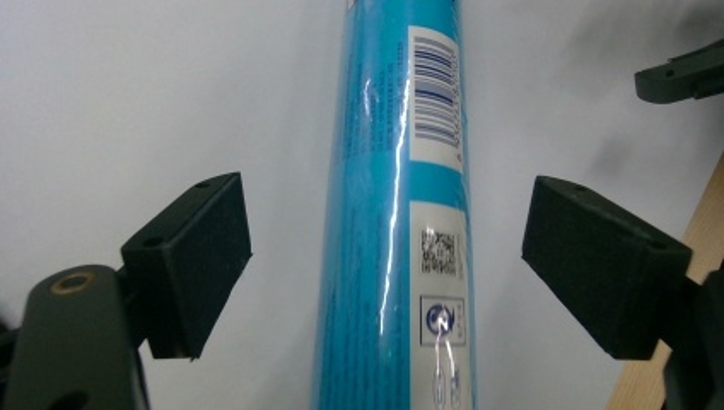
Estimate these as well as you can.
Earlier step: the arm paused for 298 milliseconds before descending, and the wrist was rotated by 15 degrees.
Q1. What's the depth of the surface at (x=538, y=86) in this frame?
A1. It's roughly 0.211 metres from the lens.

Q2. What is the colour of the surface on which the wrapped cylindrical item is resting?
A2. The surface is white.

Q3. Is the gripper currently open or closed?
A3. It is open.

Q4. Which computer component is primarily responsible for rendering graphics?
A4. The graphics processing unit.

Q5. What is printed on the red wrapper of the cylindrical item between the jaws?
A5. The wrapper is blue, not red.

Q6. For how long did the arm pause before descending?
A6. 298 milliseconds.

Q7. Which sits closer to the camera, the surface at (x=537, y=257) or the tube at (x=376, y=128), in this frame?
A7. Pretty sure it's the surface at (x=537, y=257).

